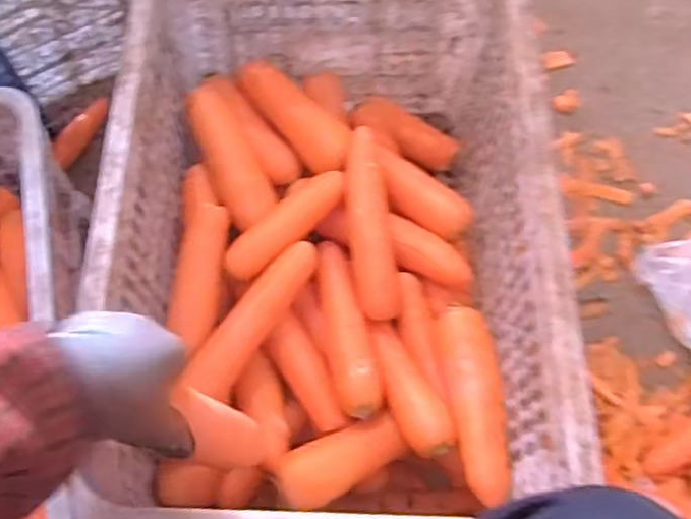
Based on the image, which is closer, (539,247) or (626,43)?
(539,247)

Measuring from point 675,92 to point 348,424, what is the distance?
24.35 inches

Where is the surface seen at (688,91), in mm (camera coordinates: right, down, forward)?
(438, -218, 918)

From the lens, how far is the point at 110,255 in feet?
1.711

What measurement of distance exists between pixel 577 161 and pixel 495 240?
0.295 m

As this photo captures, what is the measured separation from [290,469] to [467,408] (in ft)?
0.533

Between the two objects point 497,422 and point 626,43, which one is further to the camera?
point 626,43

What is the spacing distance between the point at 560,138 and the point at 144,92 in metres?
0.534

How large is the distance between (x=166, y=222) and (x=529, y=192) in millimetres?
340

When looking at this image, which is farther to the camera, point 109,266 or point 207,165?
point 207,165

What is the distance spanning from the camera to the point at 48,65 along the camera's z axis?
776 millimetres

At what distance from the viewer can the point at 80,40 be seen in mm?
775

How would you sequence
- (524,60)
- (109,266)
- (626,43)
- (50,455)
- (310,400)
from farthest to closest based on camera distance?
(626,43)
(310,400)
(524,60)
(109,266)
(50,455)

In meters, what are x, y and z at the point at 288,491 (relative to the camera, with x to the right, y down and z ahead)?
(-0.050, 0.196, 0.593)

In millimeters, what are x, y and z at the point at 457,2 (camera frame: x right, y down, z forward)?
(114, -264, 707)

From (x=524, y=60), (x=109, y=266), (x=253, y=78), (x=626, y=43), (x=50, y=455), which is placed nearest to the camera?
(x=50, y=455)

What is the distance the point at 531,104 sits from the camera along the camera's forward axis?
0.577m

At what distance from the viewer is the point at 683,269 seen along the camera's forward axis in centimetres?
79.1

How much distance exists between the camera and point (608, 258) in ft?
2.678

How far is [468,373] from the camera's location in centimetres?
62.9

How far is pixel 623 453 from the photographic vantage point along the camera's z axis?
735mm

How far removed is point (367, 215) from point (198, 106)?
21.9 cm

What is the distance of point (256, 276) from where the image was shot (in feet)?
2.229
